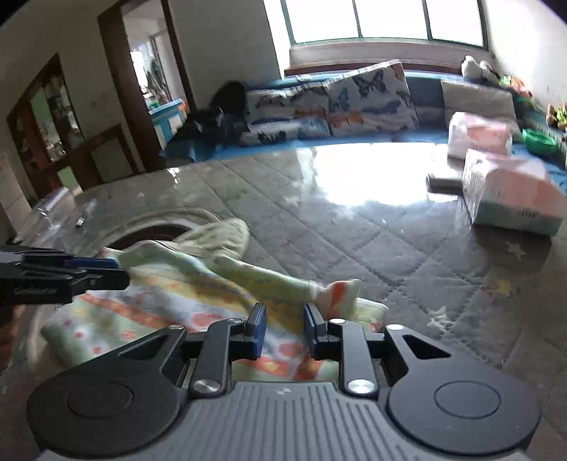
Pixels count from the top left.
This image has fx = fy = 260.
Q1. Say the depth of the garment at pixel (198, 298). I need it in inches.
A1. Estimated at 8 inches.

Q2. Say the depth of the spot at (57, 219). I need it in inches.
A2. Estimated at 18 inches.

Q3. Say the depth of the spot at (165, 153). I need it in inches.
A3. Estimated at 54 inches.

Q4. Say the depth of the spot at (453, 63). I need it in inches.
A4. Estimated at 63 inches.

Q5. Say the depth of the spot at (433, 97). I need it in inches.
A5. Estimated at 54 inches.

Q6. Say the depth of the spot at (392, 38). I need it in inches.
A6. Estimated at 69 inches.

